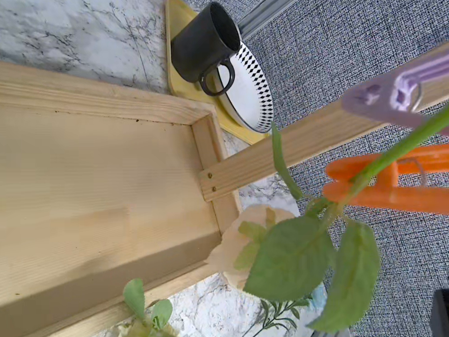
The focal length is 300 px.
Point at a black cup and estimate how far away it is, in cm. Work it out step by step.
Position in the image: (206, 43)
Edge pixels: (184, 79), (237, 28)
Apparent span = sqrt((237 - 184)^2 + (79 - 28)^2) = 74 px
True span: about 11.9 cm
Depth = focal length * true span / apparent span = 300 * 11.9 / 74 = 48.2 cm
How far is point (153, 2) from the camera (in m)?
0.527
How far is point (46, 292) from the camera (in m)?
0.289
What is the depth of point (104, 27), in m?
0.432
